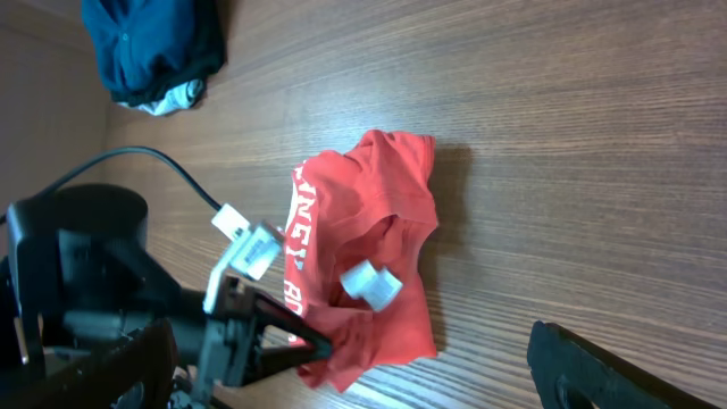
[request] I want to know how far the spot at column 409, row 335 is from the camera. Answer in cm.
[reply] 34.0cm
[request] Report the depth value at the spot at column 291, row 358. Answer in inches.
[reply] 11.8in
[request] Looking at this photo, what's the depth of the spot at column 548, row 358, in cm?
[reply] 8.7cm
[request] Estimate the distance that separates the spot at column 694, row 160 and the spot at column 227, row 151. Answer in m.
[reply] 0.538m
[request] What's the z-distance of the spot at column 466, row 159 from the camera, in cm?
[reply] 34.2cm
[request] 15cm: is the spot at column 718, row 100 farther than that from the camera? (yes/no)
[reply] Yes
